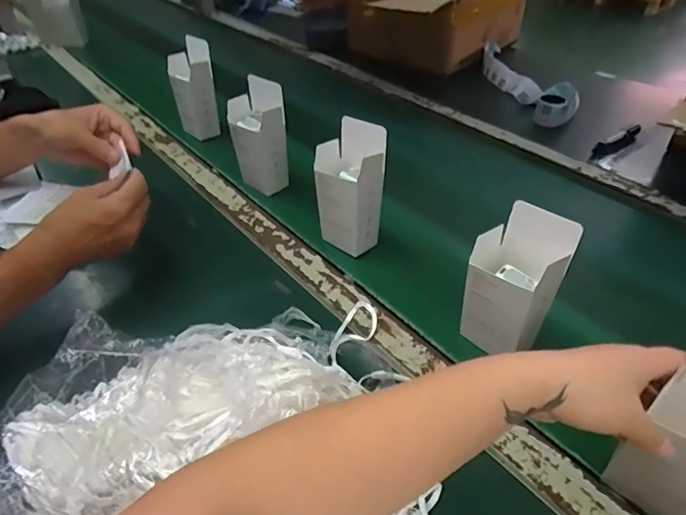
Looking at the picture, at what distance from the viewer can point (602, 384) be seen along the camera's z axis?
0.302 metres

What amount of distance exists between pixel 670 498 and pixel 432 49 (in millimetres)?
873

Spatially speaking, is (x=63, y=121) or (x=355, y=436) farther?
(x=63, y=121)

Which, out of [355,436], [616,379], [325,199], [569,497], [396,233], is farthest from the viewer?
[396,233]

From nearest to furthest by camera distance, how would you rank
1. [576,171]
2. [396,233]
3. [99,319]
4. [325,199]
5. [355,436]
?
[355,436] → [99,319] → [325,199] → [396,233] → [576,171]

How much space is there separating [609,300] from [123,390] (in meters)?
0.616

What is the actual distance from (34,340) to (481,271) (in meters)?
0.493

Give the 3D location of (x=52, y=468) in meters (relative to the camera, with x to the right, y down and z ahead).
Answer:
(-0.231, 0.168, 0.388)

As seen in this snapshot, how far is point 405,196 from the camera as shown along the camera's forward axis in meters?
0.658

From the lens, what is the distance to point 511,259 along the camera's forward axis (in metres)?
0.441

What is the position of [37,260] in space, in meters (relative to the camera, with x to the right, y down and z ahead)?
(-0.309, 0.003, 0.492)

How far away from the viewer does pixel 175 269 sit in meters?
0.661

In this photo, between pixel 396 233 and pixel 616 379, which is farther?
pixel 396 233

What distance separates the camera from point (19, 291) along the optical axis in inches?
19.95

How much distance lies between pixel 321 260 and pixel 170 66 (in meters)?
0.452

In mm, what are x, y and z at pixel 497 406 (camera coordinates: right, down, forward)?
(93, 89, 293)

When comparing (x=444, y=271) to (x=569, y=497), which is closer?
(x=569, y=497)

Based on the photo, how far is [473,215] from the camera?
67.8 centimetres

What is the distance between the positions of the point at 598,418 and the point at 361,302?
0.894ft

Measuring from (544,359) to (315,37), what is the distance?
1.107 meters

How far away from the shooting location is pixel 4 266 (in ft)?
1.549

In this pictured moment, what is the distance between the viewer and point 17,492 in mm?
377

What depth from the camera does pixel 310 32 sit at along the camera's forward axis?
4.122 ft
